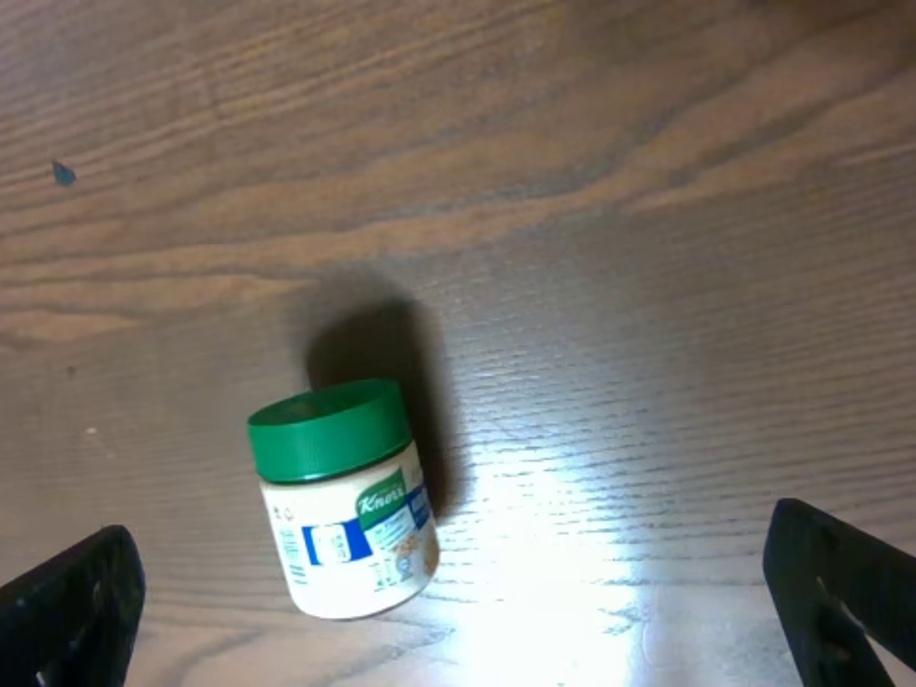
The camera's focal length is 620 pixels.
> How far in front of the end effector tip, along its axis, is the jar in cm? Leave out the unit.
12.1
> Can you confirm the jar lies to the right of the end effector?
No
